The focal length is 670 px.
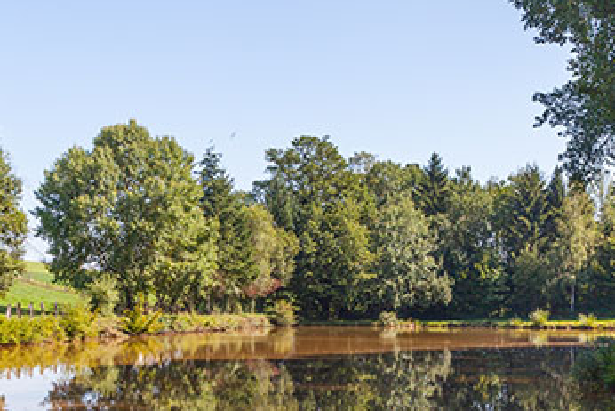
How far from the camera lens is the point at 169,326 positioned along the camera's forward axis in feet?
120

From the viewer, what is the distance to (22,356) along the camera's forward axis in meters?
22.1

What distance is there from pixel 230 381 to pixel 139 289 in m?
20.7

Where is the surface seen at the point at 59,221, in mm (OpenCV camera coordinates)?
(-13866, 979, 36484)

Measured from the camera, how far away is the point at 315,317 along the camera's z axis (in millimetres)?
54277

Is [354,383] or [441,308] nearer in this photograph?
[354,383]

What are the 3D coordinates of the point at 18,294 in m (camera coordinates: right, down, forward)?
(-20.20, 6.24, 44.80)

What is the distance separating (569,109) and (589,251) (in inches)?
1450

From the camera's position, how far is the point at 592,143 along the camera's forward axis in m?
15.0

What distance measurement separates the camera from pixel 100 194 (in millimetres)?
35812

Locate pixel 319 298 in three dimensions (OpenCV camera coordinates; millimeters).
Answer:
(732, 7656, 54093)

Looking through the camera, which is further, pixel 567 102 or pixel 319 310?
pixel 319 310

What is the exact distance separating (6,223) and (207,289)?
65.0ft

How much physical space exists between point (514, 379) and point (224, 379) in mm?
7608

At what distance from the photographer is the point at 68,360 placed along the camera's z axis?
21364 mm

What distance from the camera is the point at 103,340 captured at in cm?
3022

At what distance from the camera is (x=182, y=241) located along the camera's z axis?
122ft

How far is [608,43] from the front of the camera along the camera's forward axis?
1000 cm

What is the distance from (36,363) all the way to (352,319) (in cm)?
3647

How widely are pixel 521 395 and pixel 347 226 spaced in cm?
3824
